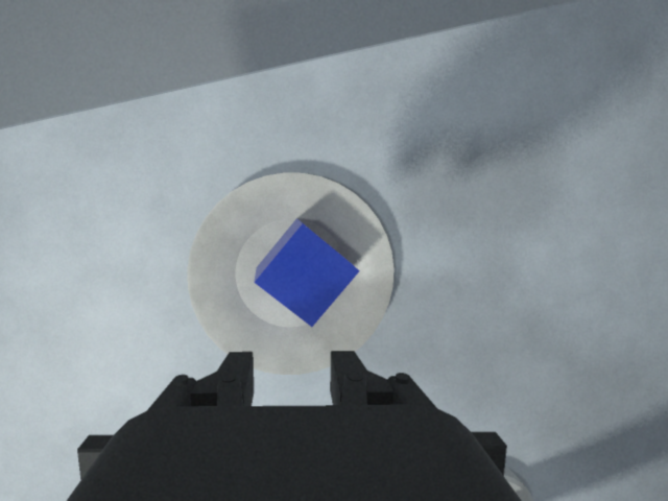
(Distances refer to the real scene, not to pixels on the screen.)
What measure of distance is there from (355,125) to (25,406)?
348mm

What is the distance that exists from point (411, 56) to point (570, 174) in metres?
0.162

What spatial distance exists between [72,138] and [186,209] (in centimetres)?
9.6

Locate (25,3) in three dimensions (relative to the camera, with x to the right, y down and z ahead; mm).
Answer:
(-850, -678, 913)

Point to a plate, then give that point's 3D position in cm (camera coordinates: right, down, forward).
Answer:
(248, 243), at (-6.8, -0.5, 28.0)

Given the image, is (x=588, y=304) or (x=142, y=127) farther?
(x=588, y=304)

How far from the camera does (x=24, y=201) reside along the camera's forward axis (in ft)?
0.817

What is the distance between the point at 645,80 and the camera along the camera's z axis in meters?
0.322

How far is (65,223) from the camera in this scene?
0.257 meters

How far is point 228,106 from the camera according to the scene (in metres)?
0.266

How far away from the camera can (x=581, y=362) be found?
354 millimetres

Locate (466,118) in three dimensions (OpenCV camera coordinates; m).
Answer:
(0.100, -0.103, 0.300)

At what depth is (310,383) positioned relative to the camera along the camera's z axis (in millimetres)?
312

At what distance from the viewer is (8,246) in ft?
0.825

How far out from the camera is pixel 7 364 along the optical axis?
0.264m

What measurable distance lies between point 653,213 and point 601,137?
0.270ft

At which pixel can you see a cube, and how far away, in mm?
(304, 272), 240 mm

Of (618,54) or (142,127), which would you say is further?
(618,54)
